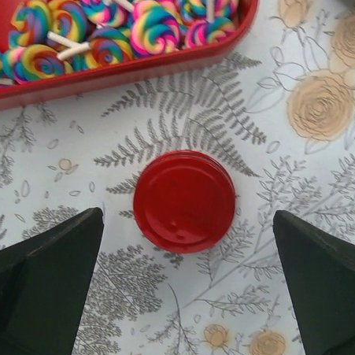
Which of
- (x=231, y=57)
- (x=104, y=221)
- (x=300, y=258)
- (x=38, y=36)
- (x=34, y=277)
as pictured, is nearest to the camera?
(x=34, y=277)

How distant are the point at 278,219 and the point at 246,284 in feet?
0.29

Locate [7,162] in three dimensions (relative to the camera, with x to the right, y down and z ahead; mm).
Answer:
(-107, -9, 198)

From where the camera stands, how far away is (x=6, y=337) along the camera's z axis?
75 mm

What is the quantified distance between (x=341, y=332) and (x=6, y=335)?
3.40 inches

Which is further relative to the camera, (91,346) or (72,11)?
(91,346)

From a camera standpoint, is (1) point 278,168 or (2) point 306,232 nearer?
(2) point 306,232

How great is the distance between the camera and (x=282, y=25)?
169 mm

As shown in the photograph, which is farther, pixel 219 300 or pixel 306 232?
pixel 219 300

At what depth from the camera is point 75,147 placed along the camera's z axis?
193 mm

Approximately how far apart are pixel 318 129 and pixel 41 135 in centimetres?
16.9

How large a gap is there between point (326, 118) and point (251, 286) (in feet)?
0.40

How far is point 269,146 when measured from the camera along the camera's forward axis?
187mm

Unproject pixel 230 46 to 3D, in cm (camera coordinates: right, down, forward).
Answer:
(2.2, -5.4, 12.6)

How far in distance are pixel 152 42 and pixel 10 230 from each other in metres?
0.15

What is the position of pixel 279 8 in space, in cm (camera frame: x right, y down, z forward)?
(5.6, -9.3, 16.7)

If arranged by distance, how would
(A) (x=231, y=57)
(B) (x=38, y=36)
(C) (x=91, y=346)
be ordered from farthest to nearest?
(C) (x=91, y=346) > (A) (x=231, y=57) > (B) (x=38, y=36)

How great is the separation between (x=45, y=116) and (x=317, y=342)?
0.18 m

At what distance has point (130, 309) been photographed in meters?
0.22

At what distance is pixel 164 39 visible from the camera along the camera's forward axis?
15.4 centimetres

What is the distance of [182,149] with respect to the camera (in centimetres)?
19.0

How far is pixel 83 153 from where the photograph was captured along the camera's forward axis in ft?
0.64

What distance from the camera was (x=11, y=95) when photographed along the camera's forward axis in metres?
0.13
